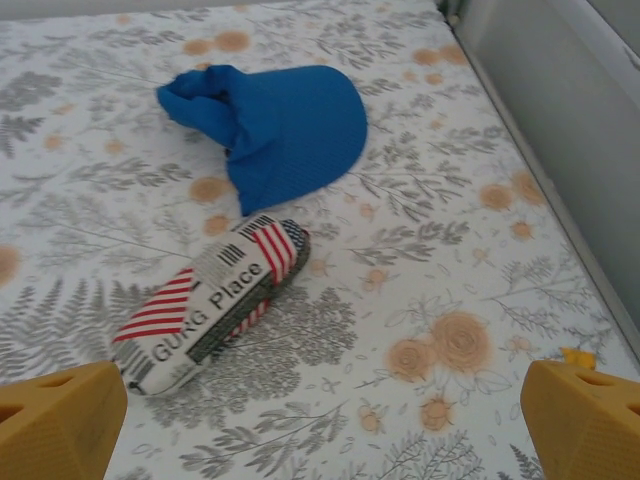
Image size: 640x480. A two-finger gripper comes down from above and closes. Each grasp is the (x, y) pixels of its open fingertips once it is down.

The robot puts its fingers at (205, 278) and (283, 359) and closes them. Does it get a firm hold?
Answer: No

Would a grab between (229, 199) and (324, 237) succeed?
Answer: No

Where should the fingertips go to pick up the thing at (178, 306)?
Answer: [[185, 260], [262, 334]]

